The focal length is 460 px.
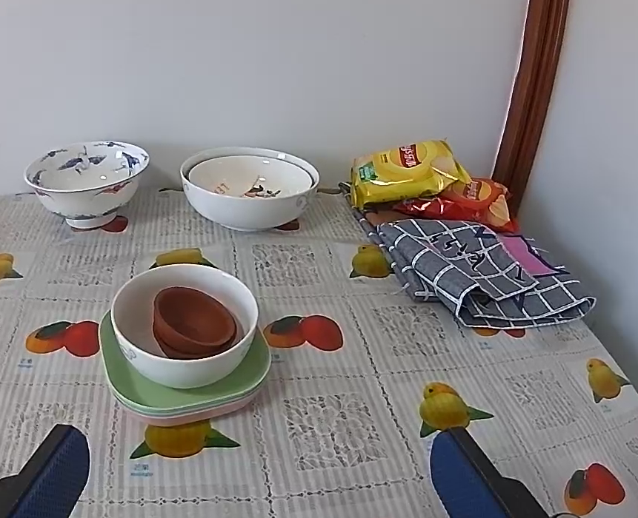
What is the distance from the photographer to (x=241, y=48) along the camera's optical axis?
64.7 centimetres

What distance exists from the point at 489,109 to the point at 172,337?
0.752 m

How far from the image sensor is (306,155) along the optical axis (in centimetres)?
77.6

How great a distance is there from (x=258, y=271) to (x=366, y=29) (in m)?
0.445

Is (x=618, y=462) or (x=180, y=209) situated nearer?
(x=618, y=462)

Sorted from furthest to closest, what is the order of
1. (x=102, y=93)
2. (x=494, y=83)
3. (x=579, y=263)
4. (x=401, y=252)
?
(x=494, y=83)
(x=579, y=263)
(x=102, y=93)
(x=401, y=252)

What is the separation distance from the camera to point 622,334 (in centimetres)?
62.6

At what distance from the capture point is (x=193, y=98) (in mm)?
667

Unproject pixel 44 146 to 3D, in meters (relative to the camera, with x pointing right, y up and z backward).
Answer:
(-0.433, 0.194, -0.625)

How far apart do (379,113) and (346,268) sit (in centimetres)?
33.4

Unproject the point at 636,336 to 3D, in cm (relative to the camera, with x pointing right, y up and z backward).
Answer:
(51.5, -10.6, -59.5)

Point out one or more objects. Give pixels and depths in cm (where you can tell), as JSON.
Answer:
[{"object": "blue-patterned bowl", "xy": [86, 180]}, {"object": "folded checked cloth", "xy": [482, 268], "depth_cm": 58.4}, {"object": "table", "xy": [341, 420], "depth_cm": 37.9}, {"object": "white bowl", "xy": [186, 361], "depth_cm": 31.4}]

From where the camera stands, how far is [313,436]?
361mm

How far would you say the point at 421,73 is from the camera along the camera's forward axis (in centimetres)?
74.6

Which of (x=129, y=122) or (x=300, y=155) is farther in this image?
(x=300, y=155)

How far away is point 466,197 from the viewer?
70.4 cm

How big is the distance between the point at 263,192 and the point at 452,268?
327 mm

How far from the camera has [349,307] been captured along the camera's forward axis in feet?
1.699
